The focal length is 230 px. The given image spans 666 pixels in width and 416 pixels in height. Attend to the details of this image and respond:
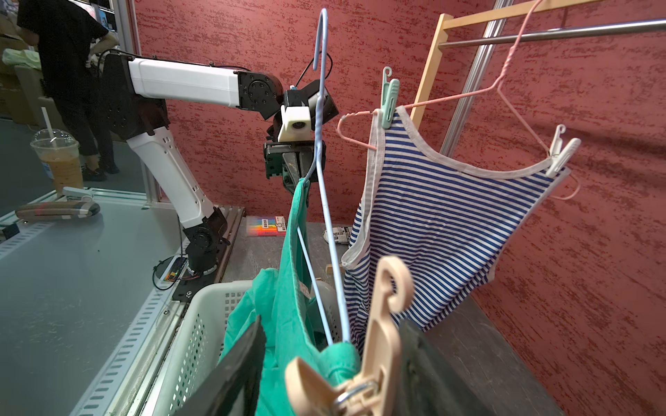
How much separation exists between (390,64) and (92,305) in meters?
0.94

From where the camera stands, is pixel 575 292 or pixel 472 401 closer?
pixel 472 401

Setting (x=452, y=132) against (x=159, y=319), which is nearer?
(x=159, y=319)

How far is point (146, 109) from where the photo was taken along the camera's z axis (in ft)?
1.37

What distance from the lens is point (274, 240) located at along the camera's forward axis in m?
0.75

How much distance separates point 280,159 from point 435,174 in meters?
0.24

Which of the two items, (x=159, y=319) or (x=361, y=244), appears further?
(x=159, y=319)

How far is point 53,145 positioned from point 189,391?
820mm

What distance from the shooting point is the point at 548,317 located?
20.35 inches

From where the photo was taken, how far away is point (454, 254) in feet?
1.40

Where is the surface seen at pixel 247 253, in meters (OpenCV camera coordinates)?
(-0.236, 0.136, 0.679)

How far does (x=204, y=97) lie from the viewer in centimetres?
40.7

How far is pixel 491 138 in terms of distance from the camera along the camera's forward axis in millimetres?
705

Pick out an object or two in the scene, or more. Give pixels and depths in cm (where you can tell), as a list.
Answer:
- white clothespin (562,155): 34.1 cm
- pink wire hanger (450,97)
- mint green clothespin (389,104): 31.1 cm

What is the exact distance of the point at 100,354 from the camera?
0.40 meters

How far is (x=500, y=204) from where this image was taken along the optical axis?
38.0 cm

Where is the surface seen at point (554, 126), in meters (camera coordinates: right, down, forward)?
(0.519, -0.166, 0.536)

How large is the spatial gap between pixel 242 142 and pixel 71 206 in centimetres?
49.8
